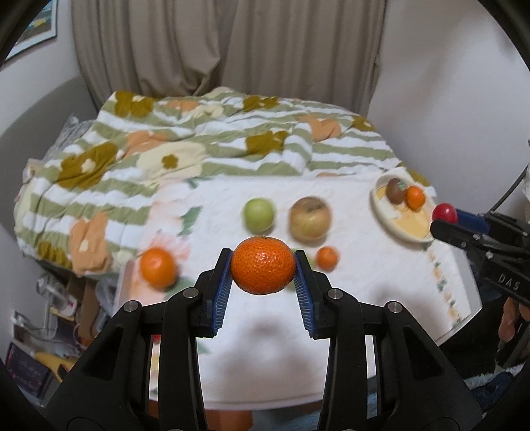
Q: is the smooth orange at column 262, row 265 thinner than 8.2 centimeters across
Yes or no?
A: yes
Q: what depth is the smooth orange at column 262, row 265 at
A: about 96 millimeters
